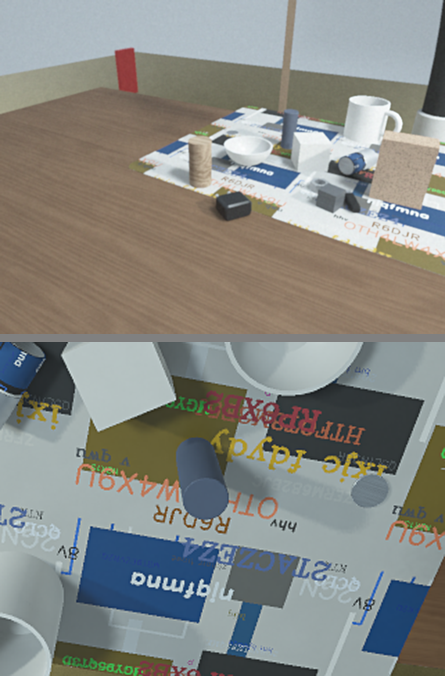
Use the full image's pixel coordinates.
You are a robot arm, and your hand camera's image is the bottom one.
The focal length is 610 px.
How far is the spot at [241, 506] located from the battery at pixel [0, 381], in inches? About 7.6 in apart.
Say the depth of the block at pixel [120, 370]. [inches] Maybe 13.7 in.
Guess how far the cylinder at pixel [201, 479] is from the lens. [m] It's roughly 0.363 m from the lens.
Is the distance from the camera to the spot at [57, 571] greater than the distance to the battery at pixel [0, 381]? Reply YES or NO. YES
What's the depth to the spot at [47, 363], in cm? About 38.9 cm from the camera.
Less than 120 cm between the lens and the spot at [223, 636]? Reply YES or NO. YES
